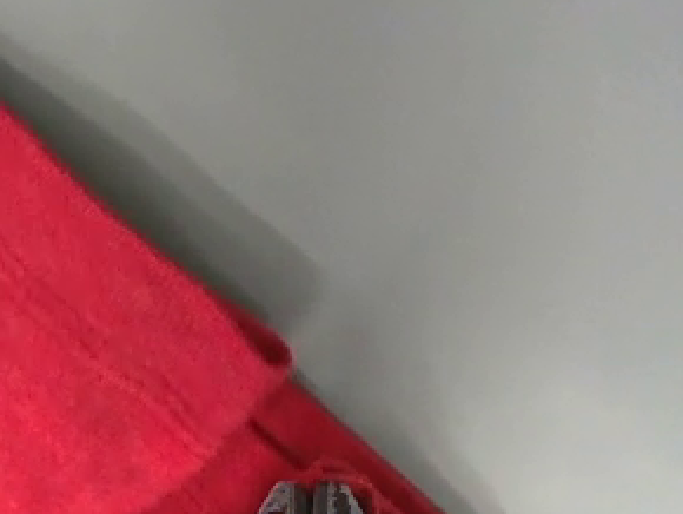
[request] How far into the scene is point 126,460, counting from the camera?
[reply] 15.9 centimetres.
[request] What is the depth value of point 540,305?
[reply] 14.6 centimetres.
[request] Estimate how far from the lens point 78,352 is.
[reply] 15.2 centimetres.
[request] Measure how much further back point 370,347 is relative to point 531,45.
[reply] 2.0 centimetres.
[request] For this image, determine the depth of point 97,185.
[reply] 15.0 centimetres.
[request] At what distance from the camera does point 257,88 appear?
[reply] 14.1 centimetres.
